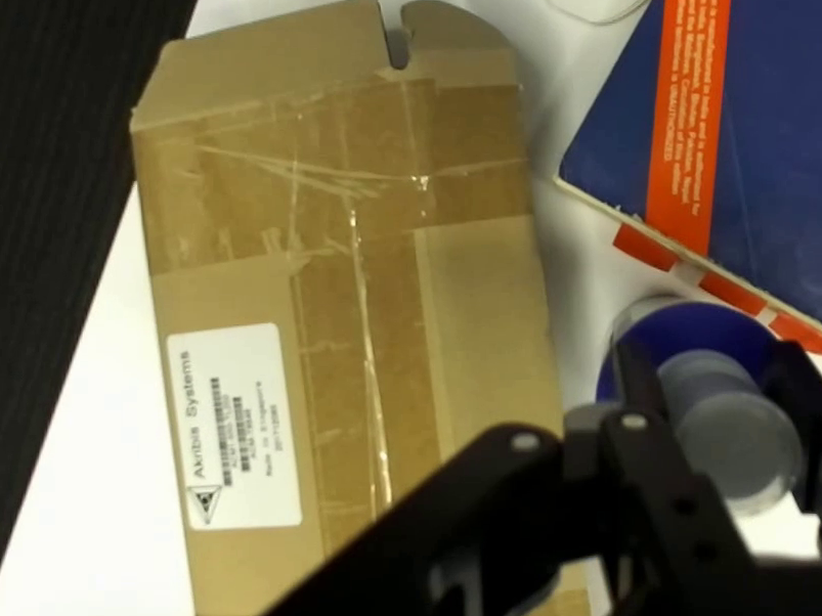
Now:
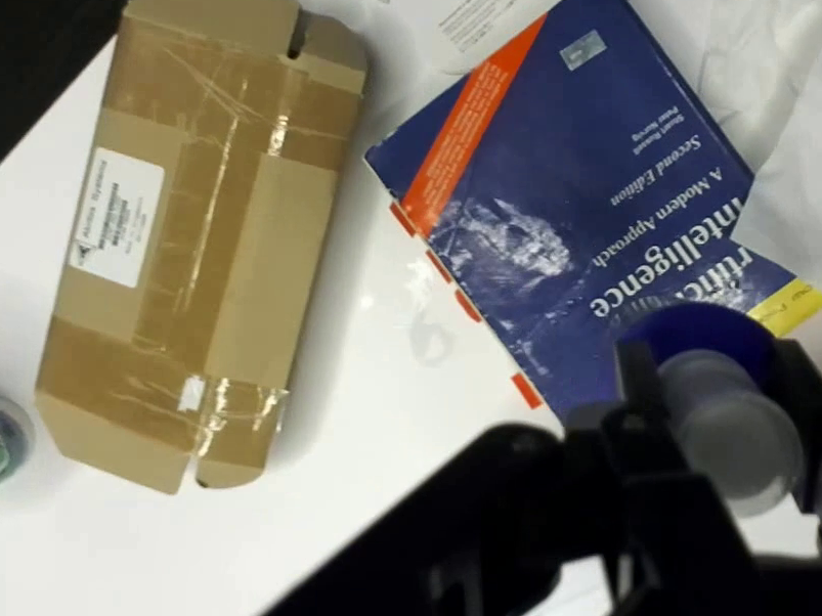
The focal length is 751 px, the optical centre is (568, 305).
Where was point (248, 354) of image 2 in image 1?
hidden
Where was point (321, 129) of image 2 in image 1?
[483, 158]
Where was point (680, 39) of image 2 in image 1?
out of view
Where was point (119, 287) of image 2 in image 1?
[276, 531]
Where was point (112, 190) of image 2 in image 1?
[212, 391]
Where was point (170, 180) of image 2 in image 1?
[291, 336]
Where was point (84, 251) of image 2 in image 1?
[206, 499]
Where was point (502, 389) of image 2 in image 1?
out of view
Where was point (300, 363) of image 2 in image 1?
hidden
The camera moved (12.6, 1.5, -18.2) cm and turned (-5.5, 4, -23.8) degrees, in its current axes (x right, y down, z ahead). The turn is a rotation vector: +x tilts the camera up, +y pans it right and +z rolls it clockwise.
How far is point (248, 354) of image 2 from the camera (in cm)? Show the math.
In image 1: hidden, so can't triangulate
Depth by eye: about 45.5 cm
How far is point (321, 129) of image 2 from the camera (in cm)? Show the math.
In image 1: (483, 158)
Lens distortion: small
Corrected for the turn = (483, 158) rotated by (5.5, -4, 23.8) degrees = (512, 48)
Disparity in x = 512 - 321 = 191 px
Pixels from centre = 512 - 568 = -56 px
Depth = (focal length * move right - pixels from centre * move ahead) / disparity = (751 * 12.6 - (-56) * (-18.2)) / 191 = (9462.6 - 1019.2) / 191 = 8443.4 / 191 = 44.2 cm
